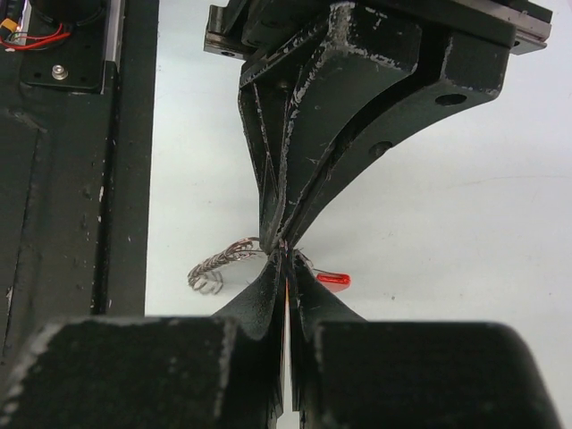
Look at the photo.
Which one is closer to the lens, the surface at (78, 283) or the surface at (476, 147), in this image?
The surface at (78, 283), by the look of it.
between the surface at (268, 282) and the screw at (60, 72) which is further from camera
The screw at (60, 72) is further away.
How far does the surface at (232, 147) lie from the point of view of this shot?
37.7 centimeters from the camera.
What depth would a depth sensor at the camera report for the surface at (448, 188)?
About 43.6 centimeters.
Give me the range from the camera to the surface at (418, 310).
Looks like 37.6 centimeters.
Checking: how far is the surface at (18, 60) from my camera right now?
Maybe 34.1 centimeters.
